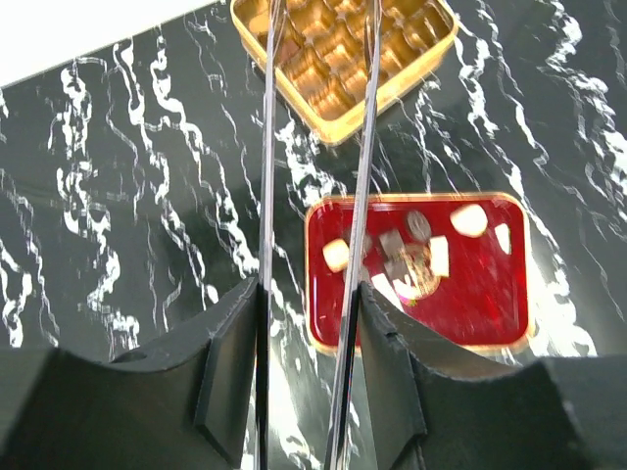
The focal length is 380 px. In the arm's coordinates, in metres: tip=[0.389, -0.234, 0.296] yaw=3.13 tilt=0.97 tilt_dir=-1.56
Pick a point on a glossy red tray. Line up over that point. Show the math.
Glossy red tray: at (477, 305)
Going straight down, the gripper lands at: (320, 281)
Offset right in the picture ≈ 0.175 m
Offset up in the picture ≈ -0.025 m
Picture right, in the arm's axes = (cos(yaw), sin(yaw)) = (cos(3.13), sin(3.13)) = (-1.000, 0.012)
Picture up, in the arm's axes = (-sin(yaw), cos(yaw)) = (-0.012, -1.000)
Move = offset right × picture right + offset up × picture up = 0.175 × (-1.000, 0.012) + (-0.025) × (-0.012, -1.000) = (-0.175, 0.027) m
New position = tip + move = (0.389, -0.234) + (-0.175, 0.027) = (0.214, -0.207) m
Length of the move = √((-0.175)² + 0.027²) = 0.177 m
Already lined up (within 0.02 m)? 0.177 ≥ 0.02, so no
